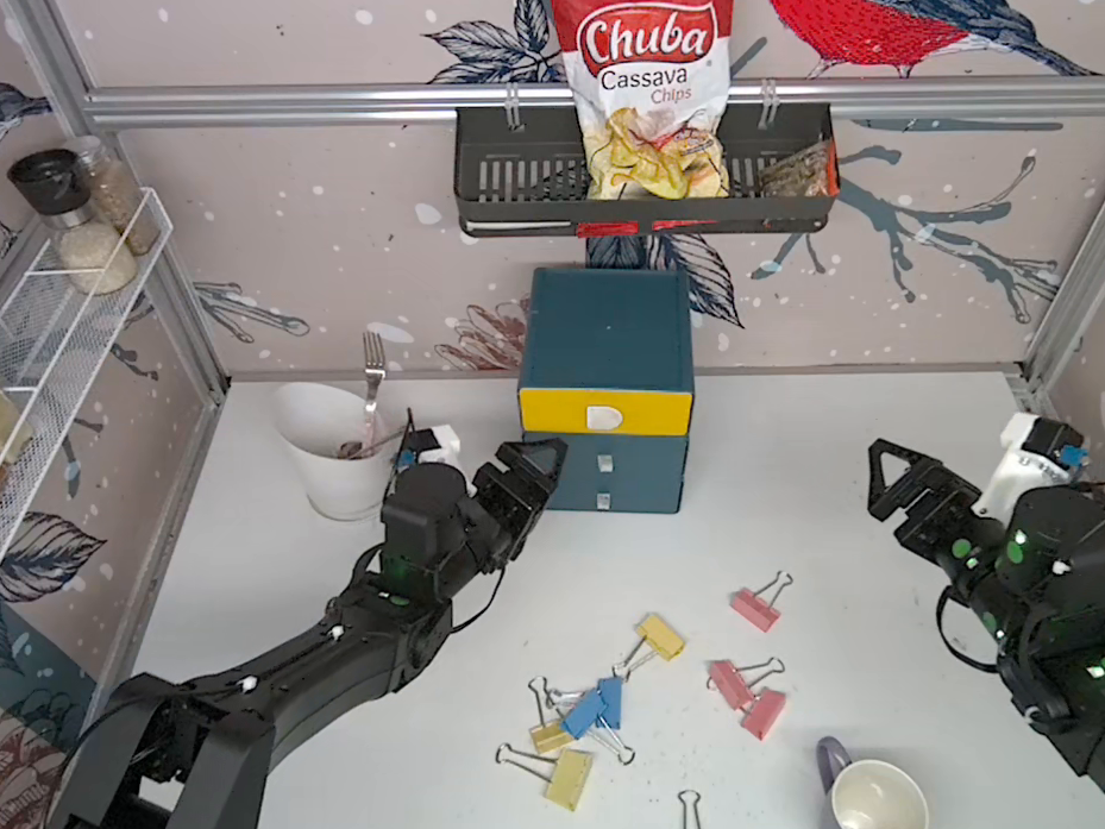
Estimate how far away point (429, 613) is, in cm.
68.3
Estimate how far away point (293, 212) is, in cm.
108.7
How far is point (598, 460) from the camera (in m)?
0.988
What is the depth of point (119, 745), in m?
0.466
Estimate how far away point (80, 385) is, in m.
0.786
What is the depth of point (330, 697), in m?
0.574
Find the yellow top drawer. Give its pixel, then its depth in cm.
(538, 410), 93.2 cm
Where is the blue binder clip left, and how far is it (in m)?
(590, 704), 0.905 m
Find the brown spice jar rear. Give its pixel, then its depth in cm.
(114, 193), 86.1 cm
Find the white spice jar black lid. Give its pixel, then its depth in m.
(56, 184), 0.786 m
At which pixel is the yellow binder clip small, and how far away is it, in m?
(548, 732), 0.901 m
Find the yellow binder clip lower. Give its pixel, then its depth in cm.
(569, 776), 85.9 cm
